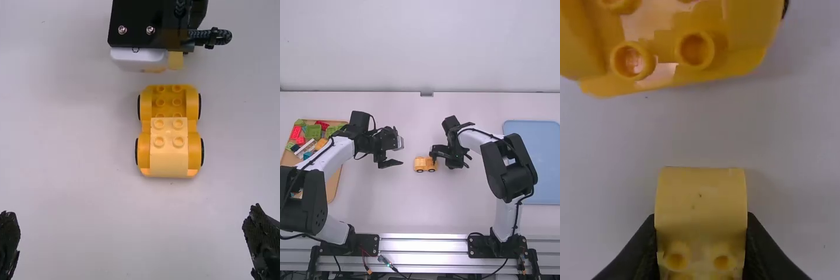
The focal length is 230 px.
What's the spatial distance between the pale yellow block at pixel (169, 158) and the studs at pixel (176, 103) (meters)?

0.061

Has the studs at pixel (176, 103) got more than 0.4 m of space between it and the camera?

No

Determine the distance from point (84, 231) to point (37, 166). In meters, please.

0.087

Give the depth of the pale yellow block at pixel (169, 158) relative to the camera. In meters, please.

0.193

Checking: how far is point (160, 184) from my camera right now (meters)?

0.220

Which has the lower depth value, point (44, 33) or point (208, 179)?

point (208, 179)

Which of these two is further from the camera: point (84, 231), point (27, 12)?

point (27, 12)

